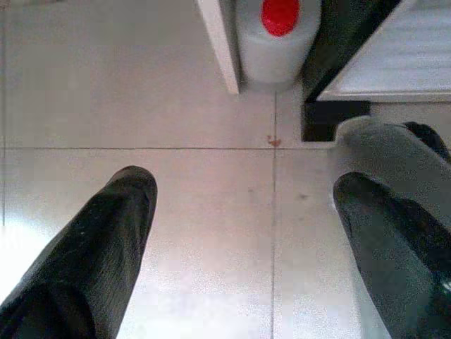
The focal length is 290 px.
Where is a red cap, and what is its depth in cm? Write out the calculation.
Pixel: (279, 15)
Endpoints: (261, 18), (298, 18)
Span in the image = 298 − 261 = 37 px
True span ≈ 4.2 cm
Depth = focal length × true span / span in the image = 290 × 4.2 / 37 = 32.9 cm
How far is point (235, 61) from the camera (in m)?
0.411
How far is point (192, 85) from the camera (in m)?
0.566
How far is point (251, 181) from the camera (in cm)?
54.7
